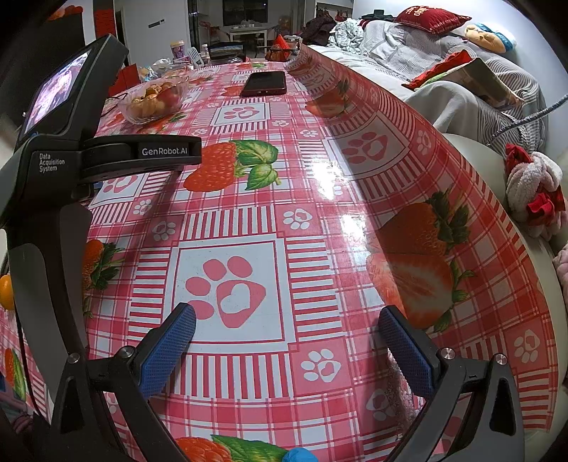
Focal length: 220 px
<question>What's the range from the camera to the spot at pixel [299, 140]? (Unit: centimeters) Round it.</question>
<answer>roughly 21 centimeters</answer>
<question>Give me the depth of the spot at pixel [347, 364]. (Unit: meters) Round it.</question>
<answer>roughly 0.10 meters</answer>
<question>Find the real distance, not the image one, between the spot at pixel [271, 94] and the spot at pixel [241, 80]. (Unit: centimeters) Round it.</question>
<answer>roughly 14 centimeters</answer>
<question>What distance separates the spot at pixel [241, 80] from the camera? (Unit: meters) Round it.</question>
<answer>roughly 0.36 meters</answer>
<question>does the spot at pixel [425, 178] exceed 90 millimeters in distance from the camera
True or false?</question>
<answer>true</answer>
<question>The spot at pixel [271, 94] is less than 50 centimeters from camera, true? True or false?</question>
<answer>true</answer>
